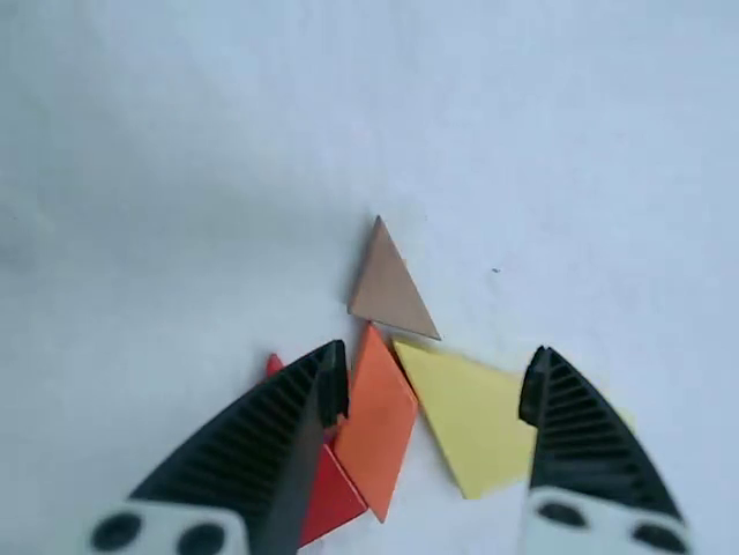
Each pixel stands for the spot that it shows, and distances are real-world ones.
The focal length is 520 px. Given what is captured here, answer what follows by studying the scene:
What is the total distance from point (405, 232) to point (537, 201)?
4.7 centimetres

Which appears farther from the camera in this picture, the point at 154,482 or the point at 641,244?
the point at 641,244

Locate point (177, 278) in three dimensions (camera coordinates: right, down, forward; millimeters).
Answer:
(-70, 0, 178)

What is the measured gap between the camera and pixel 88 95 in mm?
166

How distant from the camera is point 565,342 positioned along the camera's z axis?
0.623 ft

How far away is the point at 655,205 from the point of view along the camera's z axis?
0.18 metres

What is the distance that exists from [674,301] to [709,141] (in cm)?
5.6

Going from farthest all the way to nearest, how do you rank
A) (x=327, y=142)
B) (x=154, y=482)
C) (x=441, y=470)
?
1. (x=441, y=470)
2. (x=327, y=142)
3. (x=154, y=482)

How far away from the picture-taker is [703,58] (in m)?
0.17

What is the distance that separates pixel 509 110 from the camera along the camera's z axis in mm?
174

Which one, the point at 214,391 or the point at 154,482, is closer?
the point at 154,482

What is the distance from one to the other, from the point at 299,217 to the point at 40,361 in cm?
10.3

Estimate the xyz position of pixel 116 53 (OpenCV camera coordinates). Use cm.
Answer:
(-8.4, -7.1, 16.5)

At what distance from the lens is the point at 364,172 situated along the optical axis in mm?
175

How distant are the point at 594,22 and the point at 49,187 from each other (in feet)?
0.61

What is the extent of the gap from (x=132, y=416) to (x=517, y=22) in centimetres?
18.9

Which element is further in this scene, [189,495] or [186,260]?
[186,260]

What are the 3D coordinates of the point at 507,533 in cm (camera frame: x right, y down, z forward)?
(5.0, 10.1, 20.8)

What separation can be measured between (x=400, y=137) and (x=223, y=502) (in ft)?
0.42

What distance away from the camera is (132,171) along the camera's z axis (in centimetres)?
17.1

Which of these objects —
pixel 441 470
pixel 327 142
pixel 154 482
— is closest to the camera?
pixel 154 482

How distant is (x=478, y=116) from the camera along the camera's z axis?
0.17 metres

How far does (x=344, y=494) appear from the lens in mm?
193
